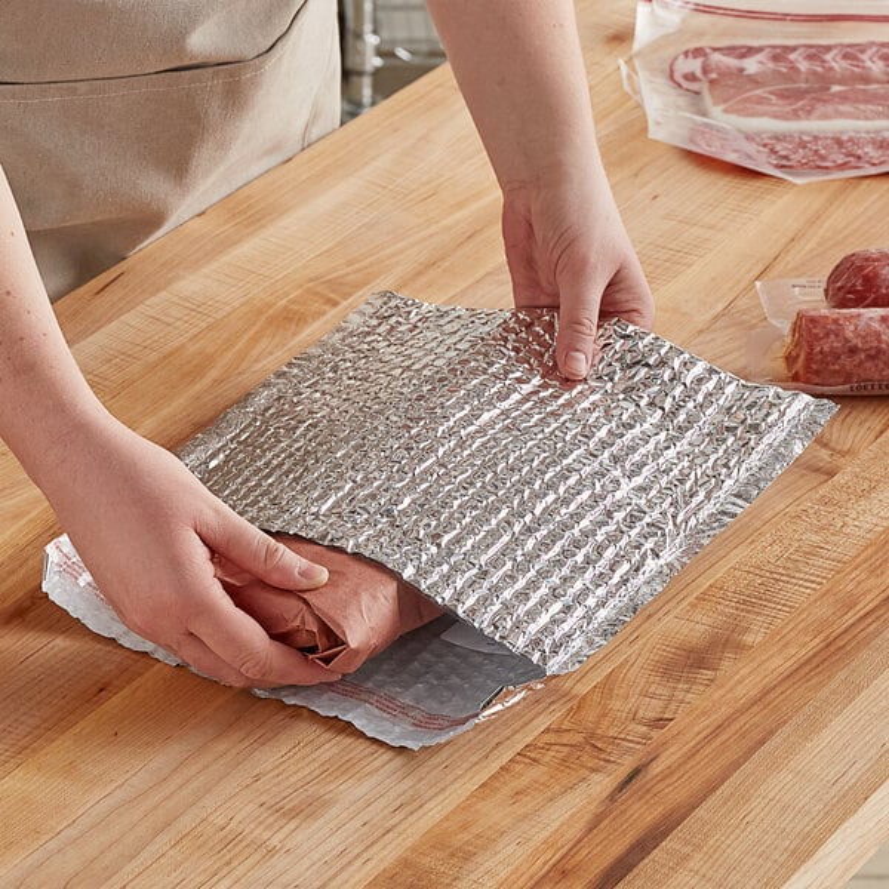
From the silver foil wrap seen at (505,463), how far is the point at (855,104)?
(a) 0.5 meters
(b) 0.8 meters
(c) 2.3 meters
(d) 1.4 meters
a
How far away does the point at (855,104) sit from the point where this was shot?
(a) 7.0 meters
(b) 0.8 meters
(c) 3.4 meters
(d) 1.6 meters
d
Give me the direct distance from the point at (507,545) to the point at (860,65).
(a) 0.6 meters
(b) 0.9 meters
a
Work out how far the point at (860,65) is from the camera's viewpoint.
(a) 1.1 meters
(b) 1.6 meters
b
Could you estimate how far the silver foil wrap is from the camera?
(a) 4.9 meters
(b) 2.5 meters
(c) 0.6 meters
(d) 1.2 meters
d
Tell me the distance from the viewpoint to the point at (507,545).
(a) 2.4 meters
(b) 1.2 meters
b
How far off is the point at (719,556) from whoever took this picture?
(a) 1.3 meters
(b) 2.6 meters
(c) 0.3 meters
(d) 0.6 meters
a
